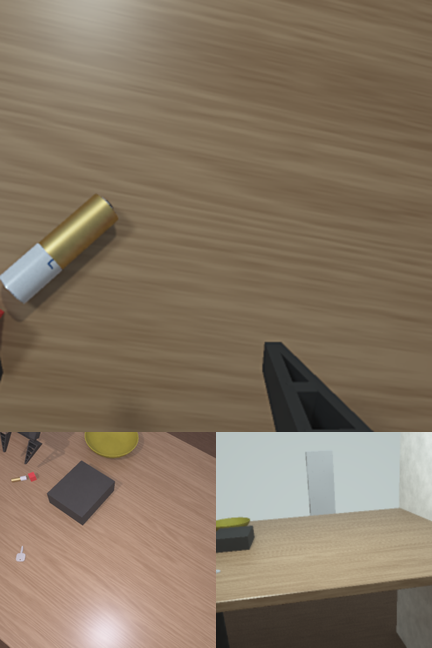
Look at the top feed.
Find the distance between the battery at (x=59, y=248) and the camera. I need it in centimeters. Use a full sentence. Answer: The camera sees the battery at (x=59, y=248) at a depth of 18.0 centimeters.
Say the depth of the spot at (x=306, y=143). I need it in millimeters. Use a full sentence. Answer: From the lens, the spot at (x=306, y=143) is about 233 millimeters away.
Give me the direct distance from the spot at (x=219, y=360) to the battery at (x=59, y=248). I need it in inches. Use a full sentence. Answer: The direct distance between the spot at (x=219, y=360) and the battery at (x=59, y=248) works out to 3.3 inches.
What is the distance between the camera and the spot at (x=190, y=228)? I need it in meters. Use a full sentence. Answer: Along the camera's viewing axis, the spot at (x=190, y=228) is 0.211 meters out.
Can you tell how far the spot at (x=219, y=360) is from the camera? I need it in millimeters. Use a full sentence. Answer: The spot at (x=219, y=360) sits 207 millimeters from the camera.
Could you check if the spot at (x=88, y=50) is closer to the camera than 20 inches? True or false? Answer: true
